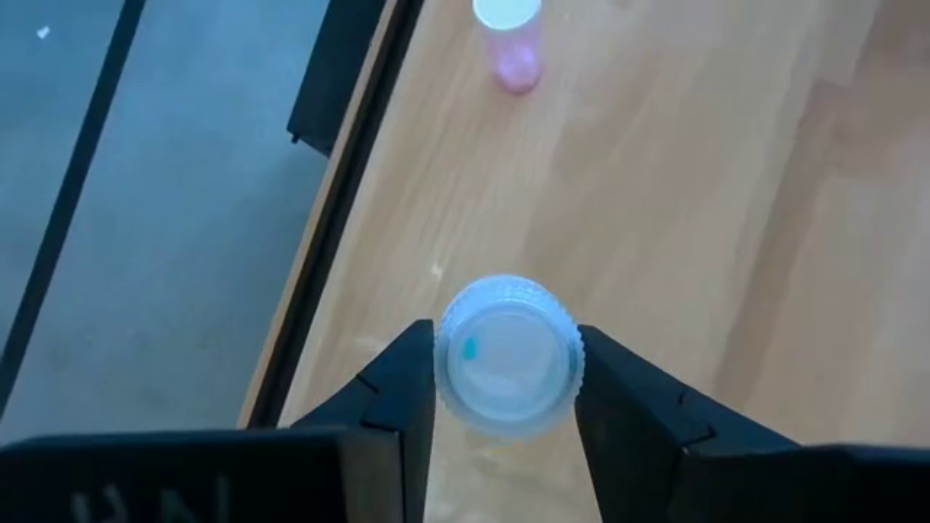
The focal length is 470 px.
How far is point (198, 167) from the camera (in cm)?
132.8
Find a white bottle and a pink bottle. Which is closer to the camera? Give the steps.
White bottle: pixel (507, 356), depth ≈ 9.6 cm
Pink bottle: pixel (507, 42), depth ≈ 19.8 cm
Compare the depths: 9.6 < 19.8
Closer to the camera: white bottle
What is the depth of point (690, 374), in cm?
21.5
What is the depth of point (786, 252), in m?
0.253
